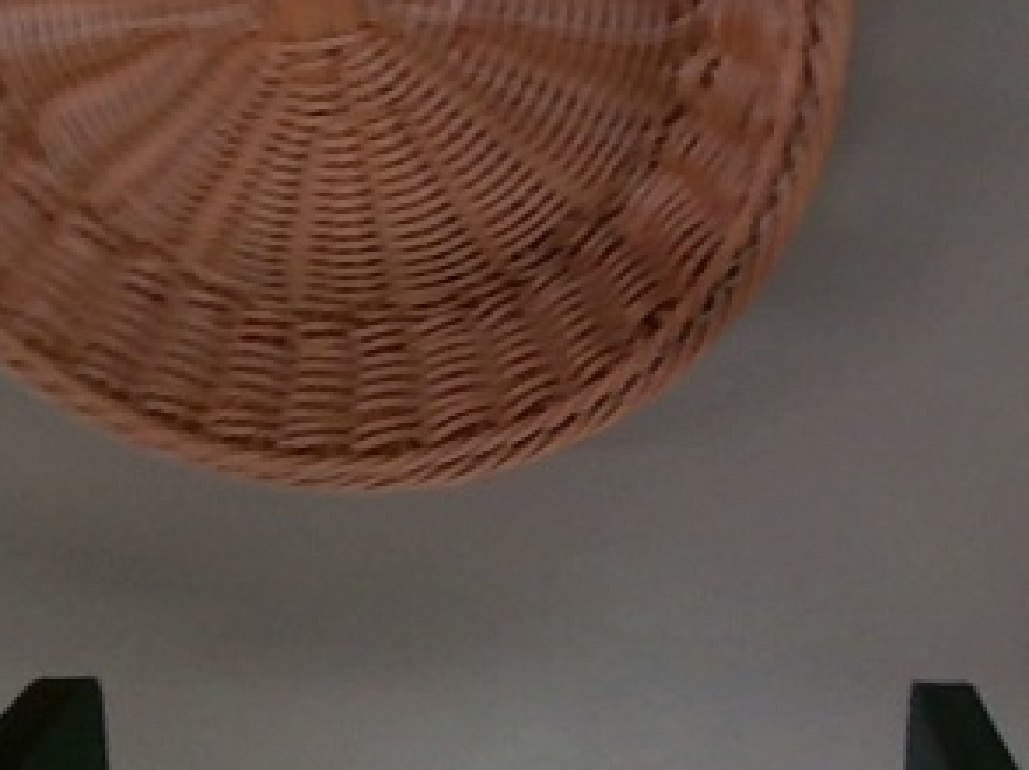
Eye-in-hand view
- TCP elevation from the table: 27.4 centimetres
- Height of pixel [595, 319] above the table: 3.6 centimetres
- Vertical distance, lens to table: 40.1 centimetres
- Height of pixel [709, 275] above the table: 5.7 centimetres
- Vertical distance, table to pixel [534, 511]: 0.0 centimetres
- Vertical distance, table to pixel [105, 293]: 2.7 centimetres
